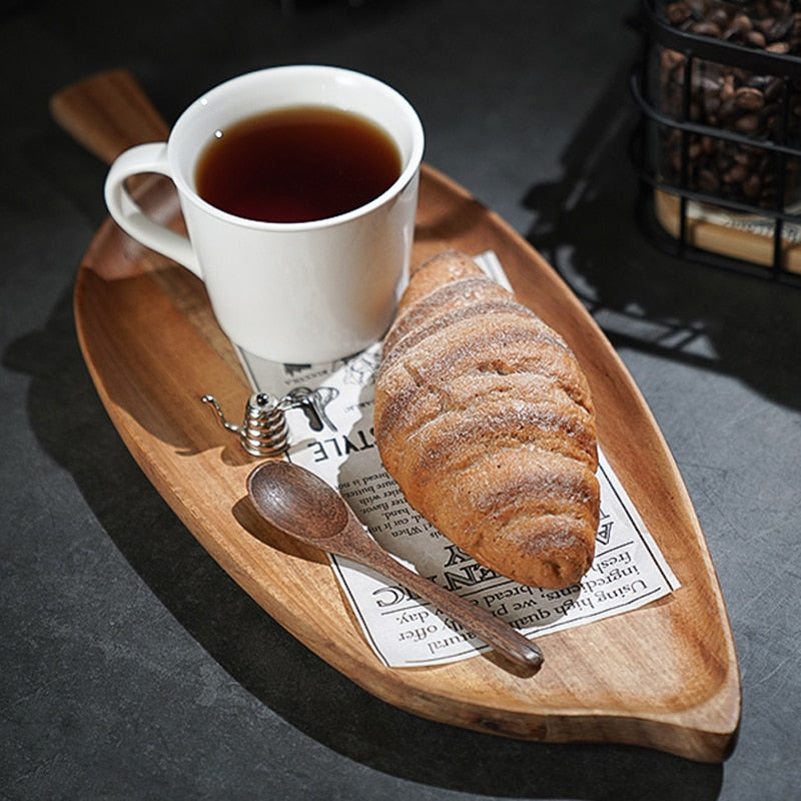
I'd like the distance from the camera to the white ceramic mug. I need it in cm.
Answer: 61.6 cm.
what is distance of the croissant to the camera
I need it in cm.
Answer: 57.5 cm.
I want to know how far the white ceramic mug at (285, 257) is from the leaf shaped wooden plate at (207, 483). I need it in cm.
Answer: 8.5 cm.
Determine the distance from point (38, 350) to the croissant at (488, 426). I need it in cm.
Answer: 22.0 cm.
